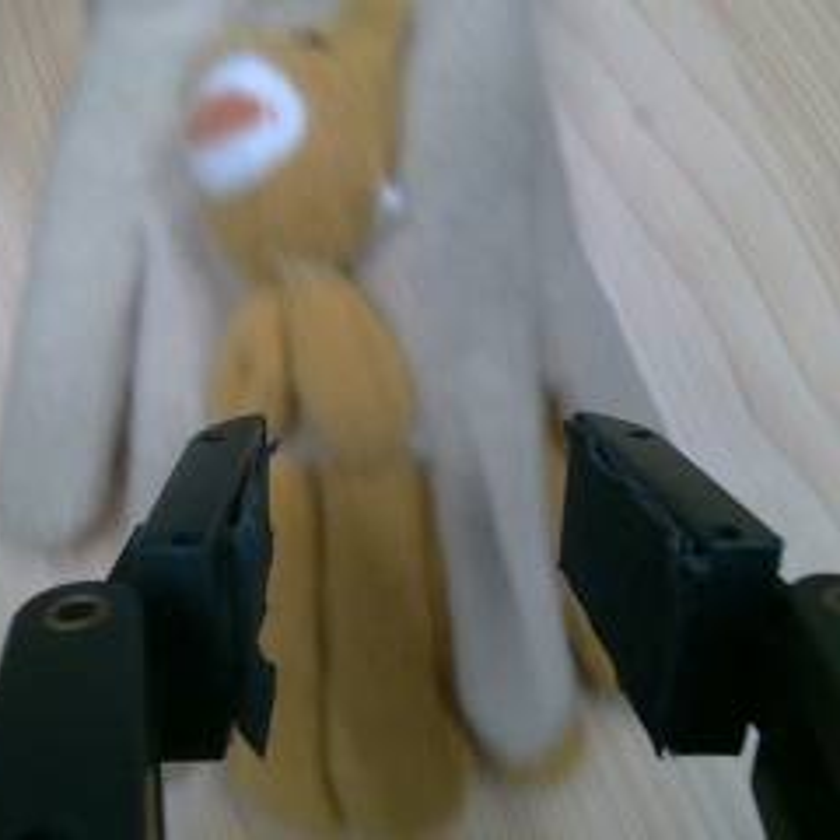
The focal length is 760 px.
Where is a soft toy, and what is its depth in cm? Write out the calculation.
Position in the image: (411, 341)
Edge pixels: (5, 414), (652, 414)
Apparent size = 652 - 5 = 647 px
Real size ≈ 12.9 cm
Distance from the camera = focal length · real size / apparent size = 760 · 12.9 / 647 = 15.2 cm
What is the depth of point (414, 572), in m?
0.141
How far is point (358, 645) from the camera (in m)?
0.130
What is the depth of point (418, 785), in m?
0.138
